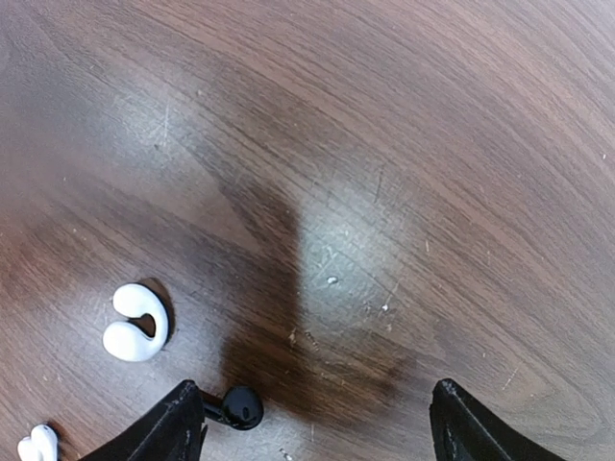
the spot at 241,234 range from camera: 11 cm
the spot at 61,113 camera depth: 11 cm
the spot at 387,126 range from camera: 12 cm
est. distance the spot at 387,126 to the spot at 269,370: 10 cm
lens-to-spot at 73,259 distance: 11 cm
